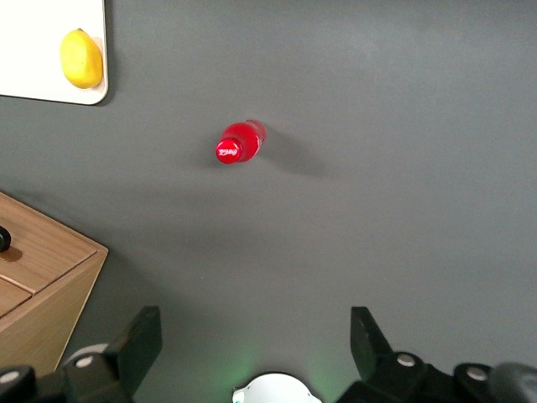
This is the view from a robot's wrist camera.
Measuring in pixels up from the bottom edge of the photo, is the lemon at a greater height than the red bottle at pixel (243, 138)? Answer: yes
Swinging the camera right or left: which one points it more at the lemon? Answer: left
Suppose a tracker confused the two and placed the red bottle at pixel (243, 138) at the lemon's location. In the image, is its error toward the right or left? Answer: left
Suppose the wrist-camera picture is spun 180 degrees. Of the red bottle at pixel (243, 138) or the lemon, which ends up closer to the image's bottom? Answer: the lemon
